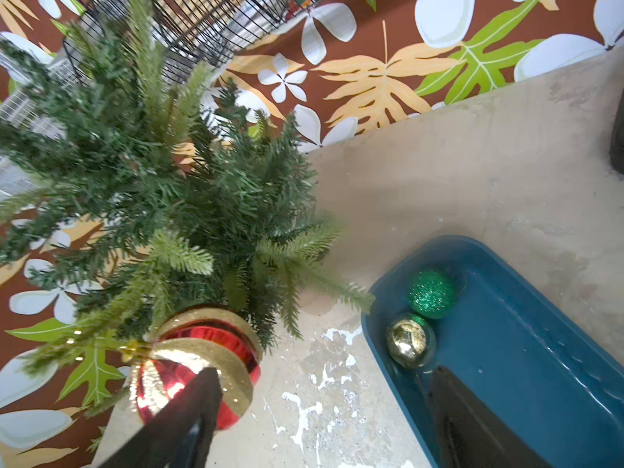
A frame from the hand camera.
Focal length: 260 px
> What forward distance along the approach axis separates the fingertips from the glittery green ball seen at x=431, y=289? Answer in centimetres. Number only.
18.0
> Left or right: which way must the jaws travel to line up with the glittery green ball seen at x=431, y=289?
right
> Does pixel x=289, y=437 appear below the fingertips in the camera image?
yes
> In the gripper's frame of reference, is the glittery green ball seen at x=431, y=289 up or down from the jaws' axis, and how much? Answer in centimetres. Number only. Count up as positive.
-10.0
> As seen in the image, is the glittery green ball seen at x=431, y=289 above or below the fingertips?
above
